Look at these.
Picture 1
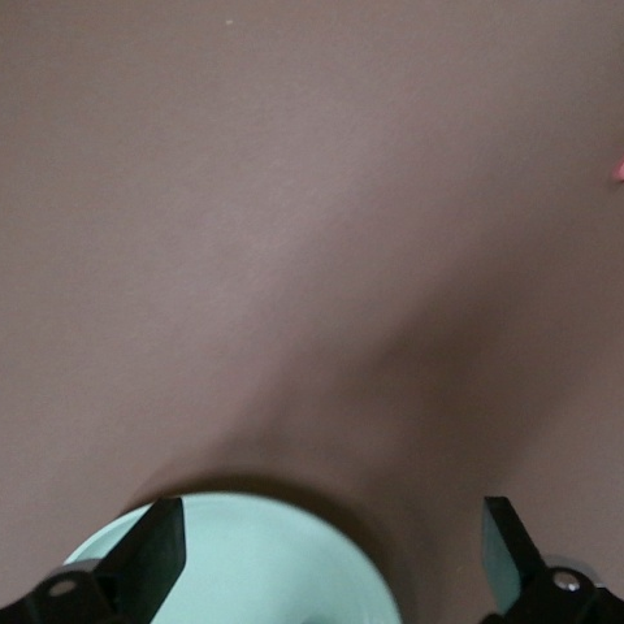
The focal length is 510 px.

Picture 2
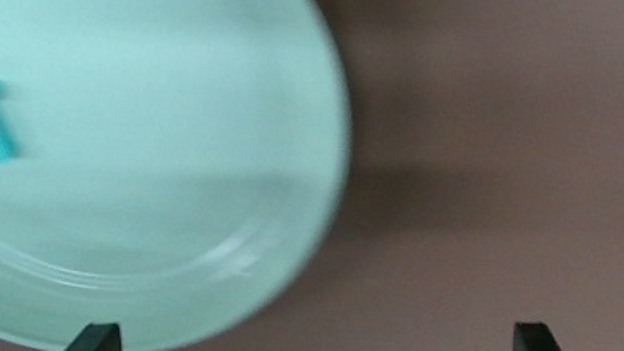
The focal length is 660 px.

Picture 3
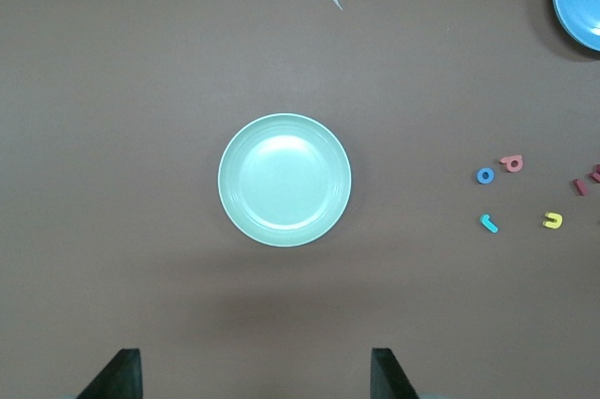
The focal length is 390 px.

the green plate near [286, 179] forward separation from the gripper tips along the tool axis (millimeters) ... 440
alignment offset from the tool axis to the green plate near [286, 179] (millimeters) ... 16 to the right and 70 up
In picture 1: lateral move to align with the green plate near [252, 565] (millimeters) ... 53 to the left
